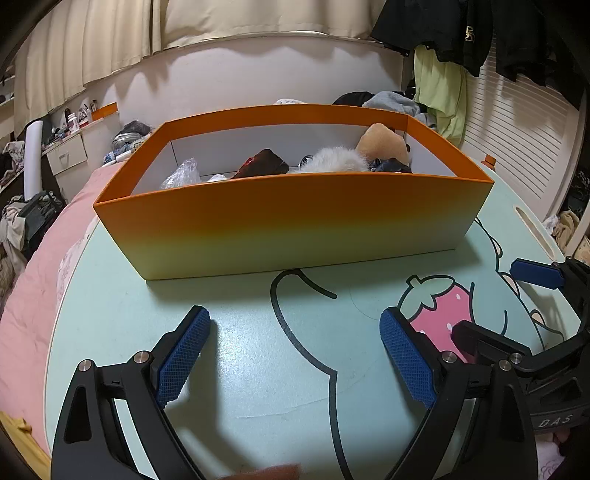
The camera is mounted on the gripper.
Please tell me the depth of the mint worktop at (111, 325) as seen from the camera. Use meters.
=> 0.113m
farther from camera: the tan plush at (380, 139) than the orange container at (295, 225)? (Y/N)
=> Y
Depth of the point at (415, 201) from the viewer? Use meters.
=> 0.110m
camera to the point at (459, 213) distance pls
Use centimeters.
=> 12.2cm
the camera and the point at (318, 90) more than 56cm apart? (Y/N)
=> Y
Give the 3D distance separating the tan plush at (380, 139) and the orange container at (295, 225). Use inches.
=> 5.3in
